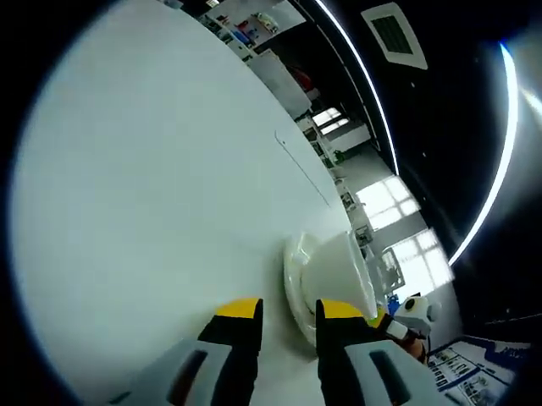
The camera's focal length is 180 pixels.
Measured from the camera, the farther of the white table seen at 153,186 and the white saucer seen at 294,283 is the white saucer.
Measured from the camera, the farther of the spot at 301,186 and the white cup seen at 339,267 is the spot at 301,186.
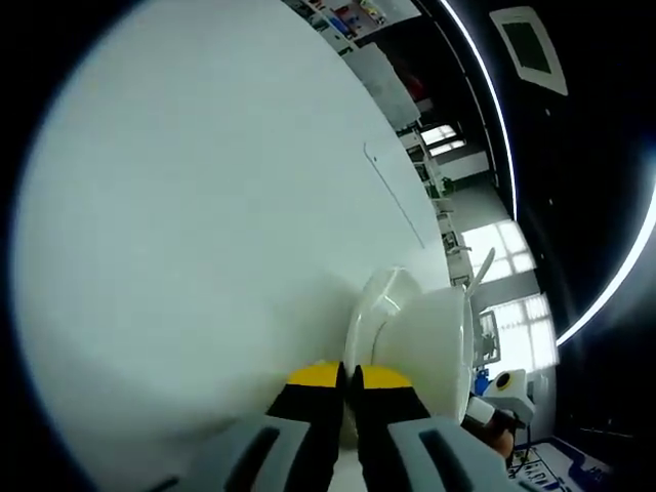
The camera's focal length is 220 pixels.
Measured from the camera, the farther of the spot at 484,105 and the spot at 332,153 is the spot at 484,105.
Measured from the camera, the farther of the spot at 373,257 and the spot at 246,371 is the spot at 373,257.
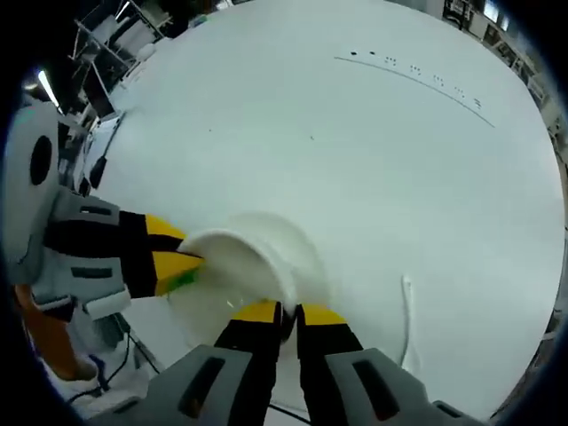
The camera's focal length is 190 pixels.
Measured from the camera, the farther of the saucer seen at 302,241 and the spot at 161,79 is the spot at 161,79.
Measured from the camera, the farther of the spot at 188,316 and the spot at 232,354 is the spot at 188,316.
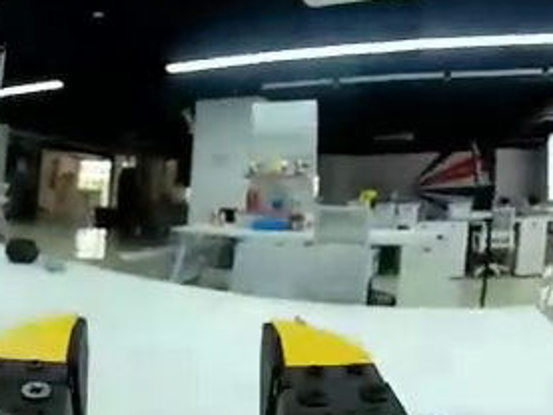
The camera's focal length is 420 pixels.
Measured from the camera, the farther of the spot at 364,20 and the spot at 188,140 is the spot at 188,140.
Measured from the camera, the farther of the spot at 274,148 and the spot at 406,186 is the spot at 406,186.
